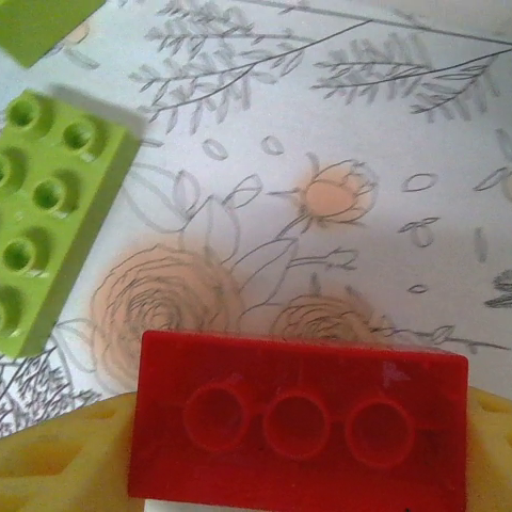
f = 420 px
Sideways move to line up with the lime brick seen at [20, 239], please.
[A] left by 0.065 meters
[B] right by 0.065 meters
A
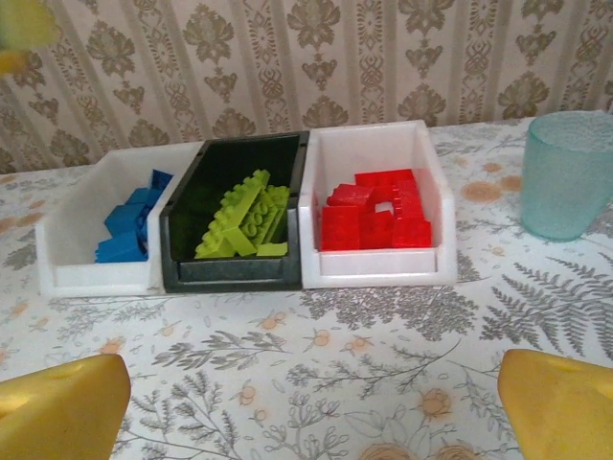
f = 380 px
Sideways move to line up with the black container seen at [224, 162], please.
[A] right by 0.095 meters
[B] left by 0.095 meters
B
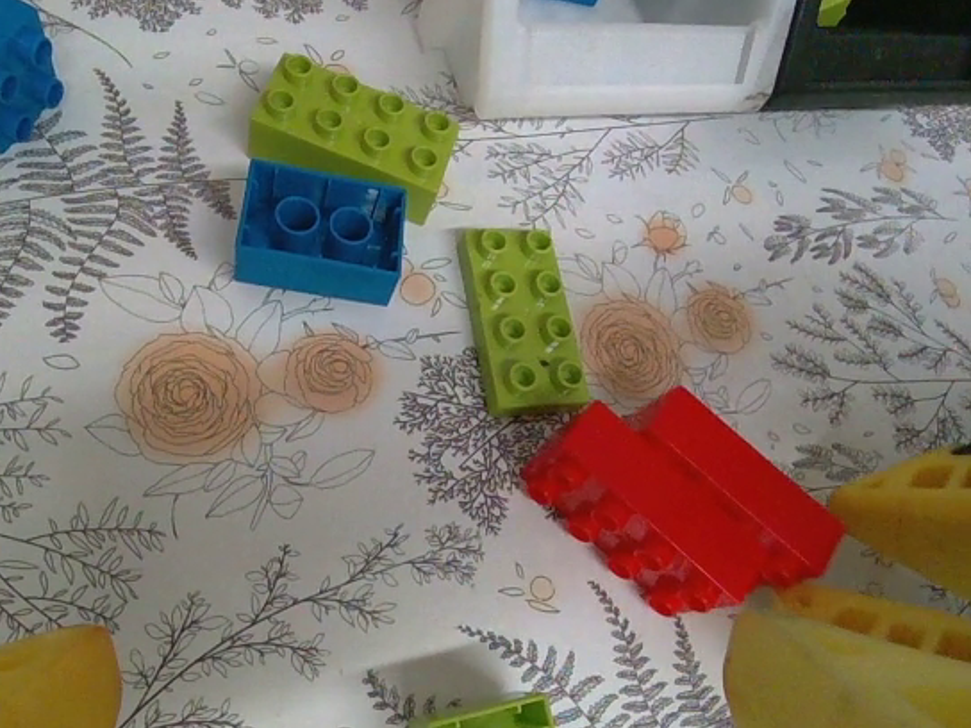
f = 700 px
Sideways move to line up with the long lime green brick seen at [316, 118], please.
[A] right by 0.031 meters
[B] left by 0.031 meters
B
